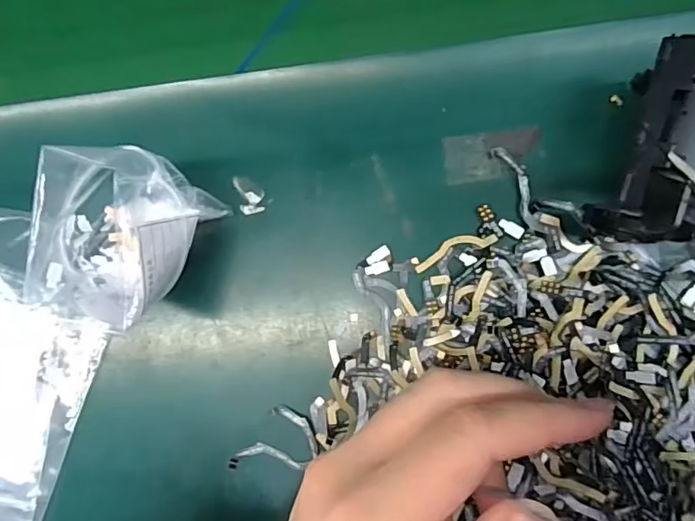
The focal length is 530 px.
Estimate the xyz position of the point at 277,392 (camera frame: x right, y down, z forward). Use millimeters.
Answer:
(-32, 62, 243)

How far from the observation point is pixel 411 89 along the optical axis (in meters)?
0.24

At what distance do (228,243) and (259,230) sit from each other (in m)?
0.02

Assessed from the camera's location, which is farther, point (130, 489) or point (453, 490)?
point (130, 489)

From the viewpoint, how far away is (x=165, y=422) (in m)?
0.25

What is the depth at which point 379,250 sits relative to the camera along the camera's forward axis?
0.24 m

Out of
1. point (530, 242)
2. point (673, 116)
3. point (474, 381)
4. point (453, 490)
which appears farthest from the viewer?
point (530, 242)

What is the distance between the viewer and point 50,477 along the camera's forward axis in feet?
0.82

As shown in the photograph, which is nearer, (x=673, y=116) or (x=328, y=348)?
(x=673, y=116)

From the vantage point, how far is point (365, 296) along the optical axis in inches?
9.51

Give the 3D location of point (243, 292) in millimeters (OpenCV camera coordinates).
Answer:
(-49, 15, 249)

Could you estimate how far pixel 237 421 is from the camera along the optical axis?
0.24 m

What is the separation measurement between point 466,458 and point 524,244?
0.12 m

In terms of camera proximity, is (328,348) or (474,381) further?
(328,348)

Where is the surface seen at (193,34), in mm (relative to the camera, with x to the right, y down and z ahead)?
(-80, -118, 275)

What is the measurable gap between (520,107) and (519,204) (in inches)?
1.74

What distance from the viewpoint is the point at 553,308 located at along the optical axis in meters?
0.23

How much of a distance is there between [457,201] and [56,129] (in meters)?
0.20

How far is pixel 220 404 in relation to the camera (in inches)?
9.56

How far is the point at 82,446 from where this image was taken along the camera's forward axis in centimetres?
25.0

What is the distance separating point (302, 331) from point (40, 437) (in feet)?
0.45

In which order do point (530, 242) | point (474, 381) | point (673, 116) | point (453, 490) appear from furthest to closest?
point (530, 242)
point (673, 116)
point (474, 381)
point (453, 490)

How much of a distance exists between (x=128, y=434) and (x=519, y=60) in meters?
0.25
